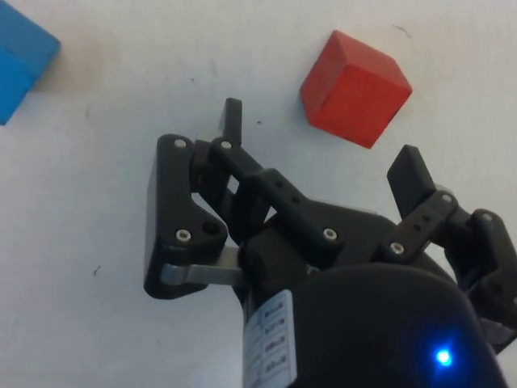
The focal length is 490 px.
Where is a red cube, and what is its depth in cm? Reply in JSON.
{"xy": [354, 88], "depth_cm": 30.3}
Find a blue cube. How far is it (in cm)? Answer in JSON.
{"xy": [21, 65], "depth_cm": 28.5}
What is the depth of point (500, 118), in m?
0.384
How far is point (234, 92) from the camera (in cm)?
35.7
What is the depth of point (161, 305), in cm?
50.6
